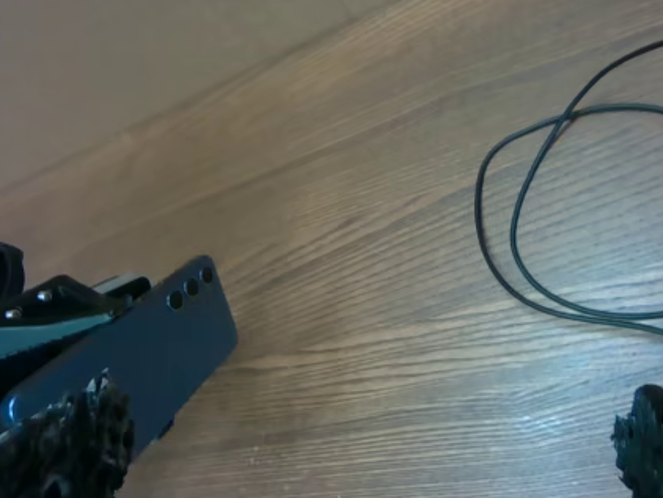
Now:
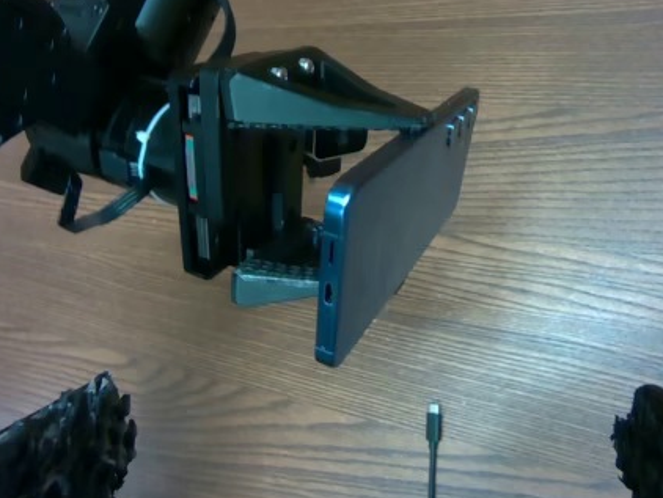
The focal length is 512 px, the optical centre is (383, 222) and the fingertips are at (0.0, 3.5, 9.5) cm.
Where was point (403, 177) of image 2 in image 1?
[104, 354]
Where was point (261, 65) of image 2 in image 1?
[1, 311]
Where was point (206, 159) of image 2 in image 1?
out of view
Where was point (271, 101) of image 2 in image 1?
[2, 338]
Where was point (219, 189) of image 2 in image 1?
out of view
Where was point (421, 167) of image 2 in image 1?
[138, 336]
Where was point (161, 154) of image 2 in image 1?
out of view
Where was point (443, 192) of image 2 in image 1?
[201, 338]
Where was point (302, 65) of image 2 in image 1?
[40, 297]
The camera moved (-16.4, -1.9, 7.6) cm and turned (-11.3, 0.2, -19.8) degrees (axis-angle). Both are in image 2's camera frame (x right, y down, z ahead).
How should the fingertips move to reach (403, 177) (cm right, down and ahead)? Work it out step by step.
Match in image 1: (104, 354)
Lens distortion: small
With the camera's turn undone = (104, 354) rotated by (11.3, -0.2, 19.8) degrees = (94, 152)
Disparity in x = 94 − 403 = -309 px
Pixels from centre = 94 − 383 = -289 px
Depth = (focal length × move right − pixels from centre × move ahead) ÷ disparity = (512 × (-16.4) − (-289) × 7.6) ÷ (-309) = (-8396.8 − (-2196.4)) ÷ (-309) = -6200.4 ÷ (-309) = 20.1 cm
Right of the camera = (x − centre x) × depth ÷ focal length = (403 − 383) × 20.1 ÷ 512 = 0.8 cm
Down from the camera = (y − centre y) × depth ÷ focal length = (177 − 222) × 20.1 ÷ 512 = -1.8 cm
Offset = (right, down, depth) − fingertips = (0.8, -1.8, 20.1) − (0.0, 3.5, 9.5) = (0.8, -5.3, 10.6) cm
Would the fingertips close on that exact spot? no
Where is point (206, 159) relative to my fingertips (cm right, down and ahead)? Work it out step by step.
Match in image 1: out of view, so can't triangulate
Estimated depth ≈ 21.4 cm
Right of the camera = (x − centre x) × depth ÷ focal length = (206 − 383) × 21.4 ÷ 512 = -7.4 cm
Down from the camera = (y − centre y) × depth ÷ focal length = (159 − 222) × 21.4 ÷ 512 = -2.6 cm
Offset = (right, down, depth) − fingertips = (-7.4, -2.6, 21.4) − (0.0, 3.5, 9.5) = (-7.4, -6.1, 11.9) cm
Would the fingertips close on that exact spot? no
